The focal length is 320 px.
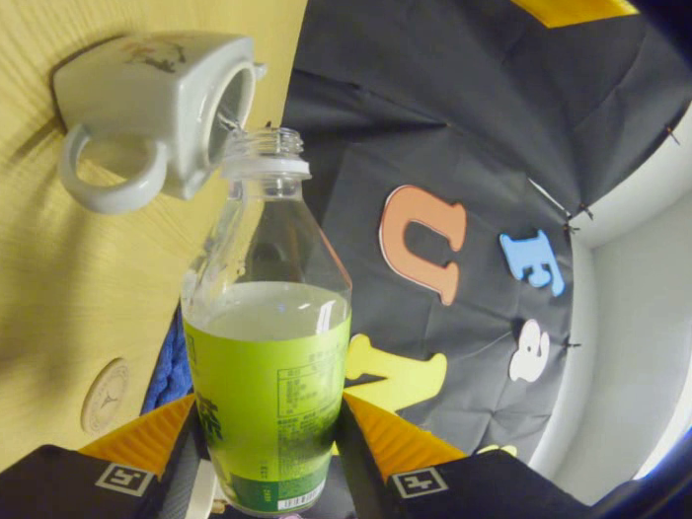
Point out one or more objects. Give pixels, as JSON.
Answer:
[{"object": "blue cloth", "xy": [174, 368]}, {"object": "water bottle", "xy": [269, 330]}, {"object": "white teapot", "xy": [155, 117]}, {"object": "round coaster", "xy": [104, 396]}]

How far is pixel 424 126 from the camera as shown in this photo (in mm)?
963

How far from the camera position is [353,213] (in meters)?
0.781

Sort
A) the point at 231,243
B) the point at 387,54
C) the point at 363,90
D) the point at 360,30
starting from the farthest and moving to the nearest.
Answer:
the point at 363,90 > the point at 387,54 > the point at 360,30 > the point at 231,243

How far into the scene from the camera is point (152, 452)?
70 mm

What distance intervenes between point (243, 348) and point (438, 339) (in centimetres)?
80.4

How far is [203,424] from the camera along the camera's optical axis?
9.9cm

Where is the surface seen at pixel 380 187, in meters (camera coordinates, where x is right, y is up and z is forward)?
(0.100, 0.219, 0.841)

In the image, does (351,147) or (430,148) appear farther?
(430,148)

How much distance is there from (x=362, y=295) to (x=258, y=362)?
0.656 metres

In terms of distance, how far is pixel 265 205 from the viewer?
96 millimetres

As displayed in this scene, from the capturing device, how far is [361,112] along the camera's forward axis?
0.889 metres

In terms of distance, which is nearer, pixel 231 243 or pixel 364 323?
pixel 231 243

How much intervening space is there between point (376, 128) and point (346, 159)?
0.638ft

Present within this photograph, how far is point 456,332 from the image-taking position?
0.840 m

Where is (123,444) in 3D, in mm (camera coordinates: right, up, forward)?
(-70, -73, 69)

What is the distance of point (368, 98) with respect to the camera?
2.899 ft

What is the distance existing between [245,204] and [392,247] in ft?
2.391
